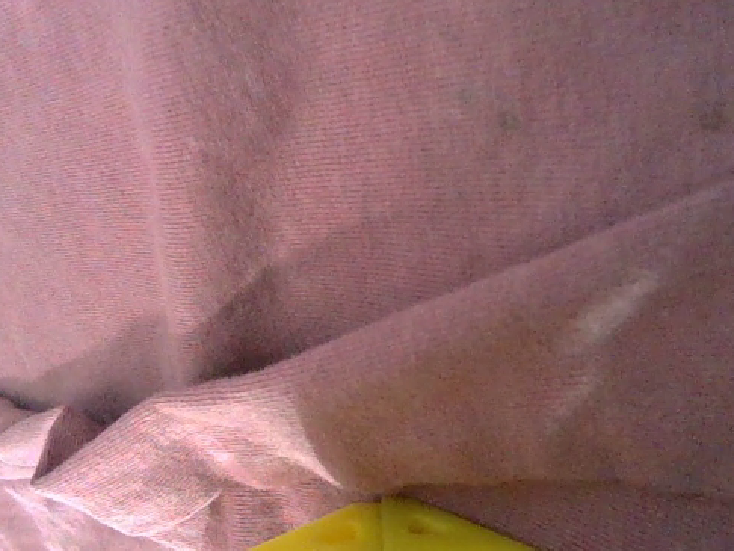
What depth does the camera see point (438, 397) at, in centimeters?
approximately 7.5 cm
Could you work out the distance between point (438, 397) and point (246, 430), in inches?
approximately 1.4 in
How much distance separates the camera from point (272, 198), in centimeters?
approximately 8.3 cm
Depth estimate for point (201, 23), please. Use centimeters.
approximately 7.8 cm
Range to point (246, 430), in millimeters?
approximately 95 mm
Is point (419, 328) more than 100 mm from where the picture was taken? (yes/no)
no
